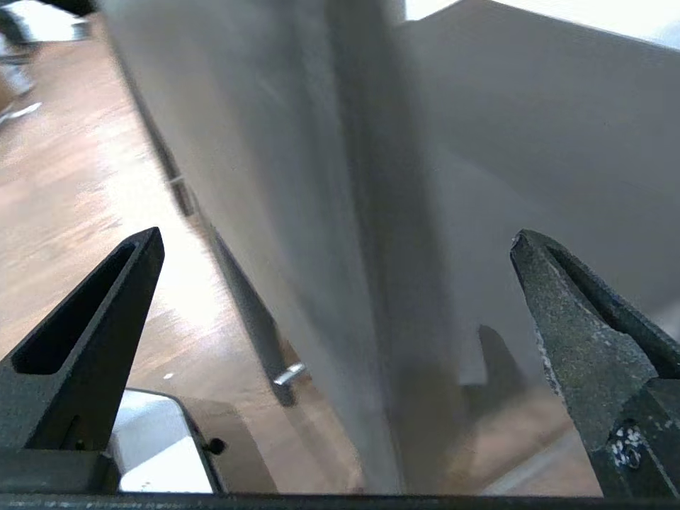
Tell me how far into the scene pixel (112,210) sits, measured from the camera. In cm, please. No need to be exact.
Roughly 112 centimetres.
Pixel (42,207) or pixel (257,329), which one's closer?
Pixel (257,329).
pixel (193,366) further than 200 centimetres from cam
No.
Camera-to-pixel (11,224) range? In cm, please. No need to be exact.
Roughly 112 centimetres.
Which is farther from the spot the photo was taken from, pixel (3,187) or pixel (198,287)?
Pixel (3,187).
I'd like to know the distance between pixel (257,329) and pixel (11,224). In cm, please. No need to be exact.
Roughly 88 centimetres.
